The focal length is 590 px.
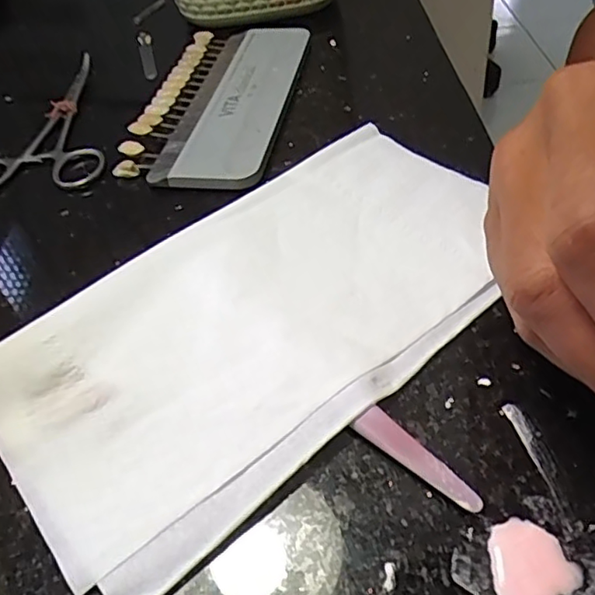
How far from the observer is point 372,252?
8.34 inches

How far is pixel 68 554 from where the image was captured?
0.14 m

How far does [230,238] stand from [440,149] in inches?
4.02

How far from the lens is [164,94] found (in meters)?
0.29

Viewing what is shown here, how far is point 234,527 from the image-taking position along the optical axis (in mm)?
144

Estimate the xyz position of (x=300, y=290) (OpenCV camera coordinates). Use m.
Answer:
(0.001, -0.002, 0.200)

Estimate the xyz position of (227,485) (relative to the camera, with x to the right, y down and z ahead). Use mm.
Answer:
(-18, 49, 153)

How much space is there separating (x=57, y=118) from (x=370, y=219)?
188mm

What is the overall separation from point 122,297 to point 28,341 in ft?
0.11

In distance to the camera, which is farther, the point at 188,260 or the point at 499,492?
the point at 188,260

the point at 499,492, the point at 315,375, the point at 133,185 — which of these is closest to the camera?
the point at 499,492

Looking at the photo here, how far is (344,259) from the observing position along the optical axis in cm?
21.0

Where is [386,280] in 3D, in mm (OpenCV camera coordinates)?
(30, -6, 202)

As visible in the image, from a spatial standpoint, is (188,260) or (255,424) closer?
(255,424)

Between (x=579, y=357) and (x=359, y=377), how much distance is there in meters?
0.06

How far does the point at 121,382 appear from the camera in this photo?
0.18m

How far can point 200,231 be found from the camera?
222mm

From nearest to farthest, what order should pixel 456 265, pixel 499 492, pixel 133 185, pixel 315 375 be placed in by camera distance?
pixel 499 492 → pixel 315 375 → pixel 456 265 → pixel 133 185

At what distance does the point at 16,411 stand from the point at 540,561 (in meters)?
0.15

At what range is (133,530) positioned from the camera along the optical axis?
0.481 ft

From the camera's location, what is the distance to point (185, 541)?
144 mm

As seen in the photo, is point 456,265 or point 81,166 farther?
point 81,166

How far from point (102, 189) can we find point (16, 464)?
5.37 inches
